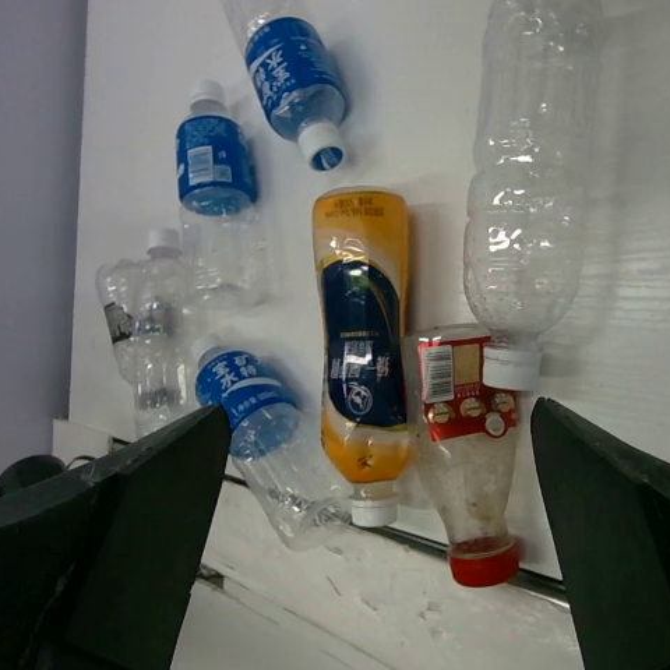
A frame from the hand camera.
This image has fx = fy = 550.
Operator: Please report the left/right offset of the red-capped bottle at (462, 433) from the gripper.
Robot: Right 0.040 meters.
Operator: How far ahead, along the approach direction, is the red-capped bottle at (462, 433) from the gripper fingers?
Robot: 0.074 meters.
